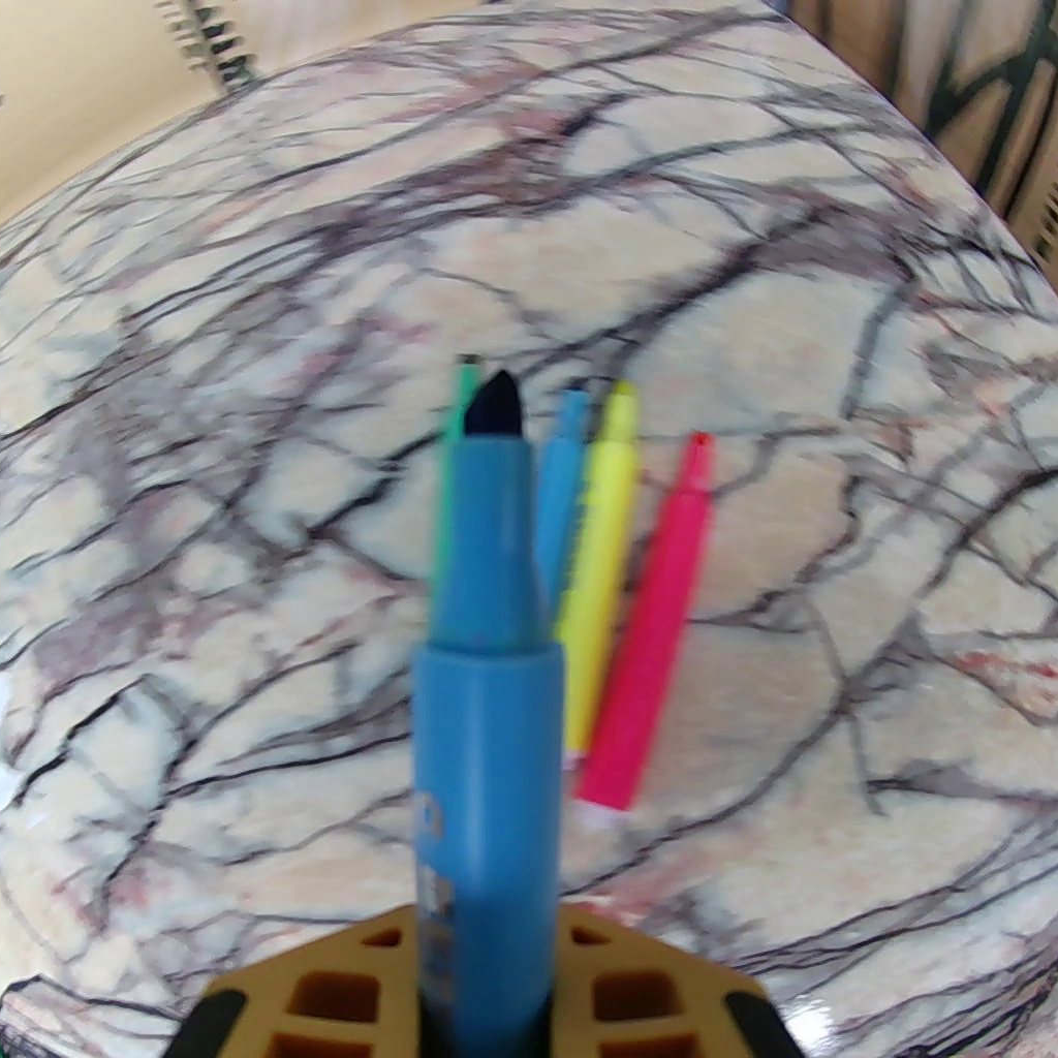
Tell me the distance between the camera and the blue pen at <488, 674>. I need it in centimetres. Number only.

5.5

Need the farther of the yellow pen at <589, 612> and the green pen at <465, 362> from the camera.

green pen

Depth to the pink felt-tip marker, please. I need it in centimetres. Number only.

18.7

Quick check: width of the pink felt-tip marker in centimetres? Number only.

1.6

